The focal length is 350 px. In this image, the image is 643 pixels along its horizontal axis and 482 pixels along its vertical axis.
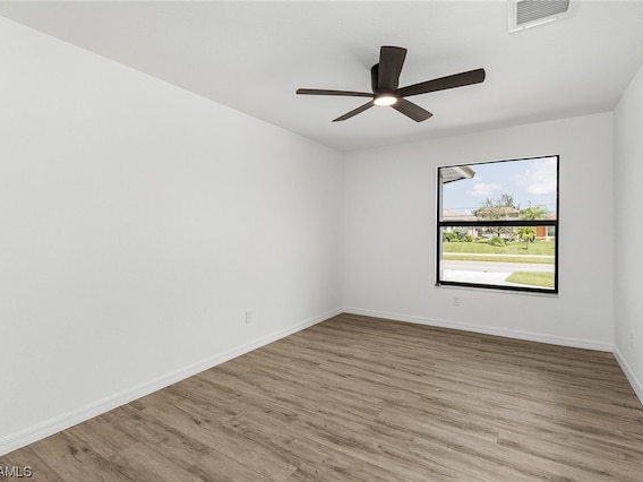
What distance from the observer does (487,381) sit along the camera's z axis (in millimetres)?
2994

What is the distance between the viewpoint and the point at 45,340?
219 centimetres

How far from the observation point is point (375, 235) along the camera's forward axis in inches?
204

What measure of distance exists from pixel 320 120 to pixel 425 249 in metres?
2.23

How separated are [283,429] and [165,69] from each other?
2764mm

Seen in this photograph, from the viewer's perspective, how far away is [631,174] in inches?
116

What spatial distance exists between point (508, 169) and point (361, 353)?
289 cm

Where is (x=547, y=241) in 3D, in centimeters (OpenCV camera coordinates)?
(265, 1, 409)

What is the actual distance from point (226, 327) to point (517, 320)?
3.39 metres

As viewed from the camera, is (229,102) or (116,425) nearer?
(116,425)

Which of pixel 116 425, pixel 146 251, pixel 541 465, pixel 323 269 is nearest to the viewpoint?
pixel 541 465

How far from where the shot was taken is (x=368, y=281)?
17.3 ft

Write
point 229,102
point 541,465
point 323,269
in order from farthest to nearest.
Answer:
point 323,269 > point 229,102 > point 541,465

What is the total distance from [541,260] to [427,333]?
1.60 m

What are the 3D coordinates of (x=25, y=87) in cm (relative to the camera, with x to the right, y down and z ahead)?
(-180, -93, 210)

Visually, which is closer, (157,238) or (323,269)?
(157,238)

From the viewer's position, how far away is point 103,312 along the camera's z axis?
2.49m

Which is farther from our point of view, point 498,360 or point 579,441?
point 498,360

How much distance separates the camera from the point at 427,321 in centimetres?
477

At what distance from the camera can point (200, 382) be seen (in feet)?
9.74

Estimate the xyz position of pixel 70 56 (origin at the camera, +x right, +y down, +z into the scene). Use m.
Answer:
(-1.67, -1.23, 2.30)

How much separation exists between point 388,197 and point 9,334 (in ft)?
14.1

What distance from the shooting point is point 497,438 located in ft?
7.14
